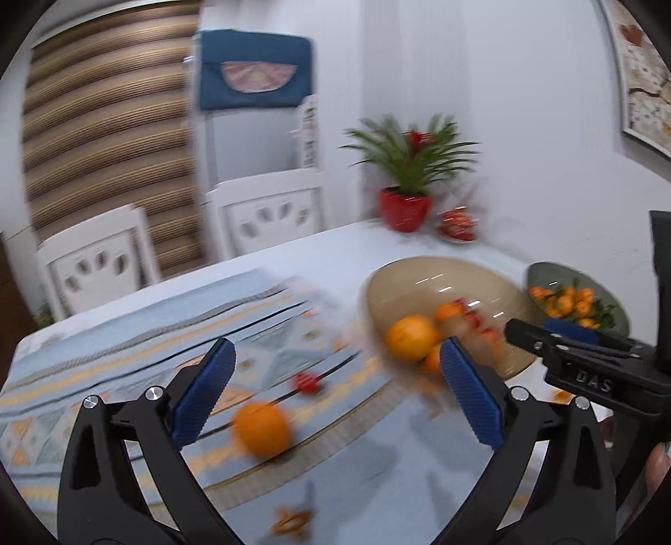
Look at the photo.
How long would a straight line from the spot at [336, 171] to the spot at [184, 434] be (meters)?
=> Best guess: 0.846 m.
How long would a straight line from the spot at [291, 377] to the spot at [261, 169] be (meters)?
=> Best guess: 1.021 m.
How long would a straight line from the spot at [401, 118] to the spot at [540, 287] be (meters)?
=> Best guess: 0.663 m.
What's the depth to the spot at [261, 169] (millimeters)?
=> Somewhere near 1074 mm.
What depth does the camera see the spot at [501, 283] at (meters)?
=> Roughly 0.371 m.
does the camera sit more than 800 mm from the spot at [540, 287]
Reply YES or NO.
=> NO.
